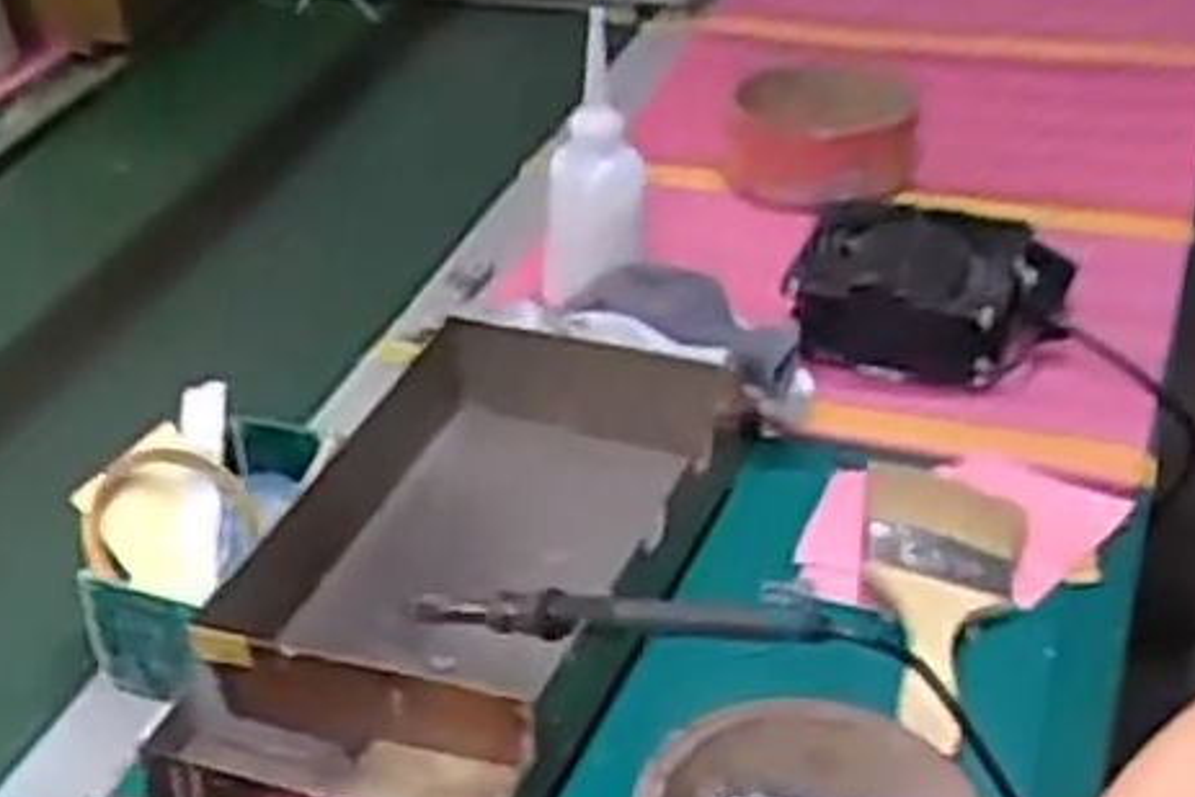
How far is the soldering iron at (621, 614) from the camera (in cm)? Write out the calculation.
Edges: (416, 614), (826, 617)
Real span parallel to the image plane ~ 17.2 cm
Span in pixels = sqrt((826 - 416)**2 + (617 - 614)**2) = 410 px
Focal length ~ 1640 px
Distance from the camera = focal length * real span / span in pixels = 1640 * 17.2 / 410 = 68.8 cm
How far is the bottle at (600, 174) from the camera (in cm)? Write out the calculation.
Edges: (597, 6), (578, 295)
Real span parallel to the image plane ~ 16.9 cm
Span in pixels = sqrt((597 - 578)**2 + (295 - 6)**2) = 290 px
Distance from the camera = focal length * real span / span in pixels = 1640 * 16.9 / 290 = 95.6 cm
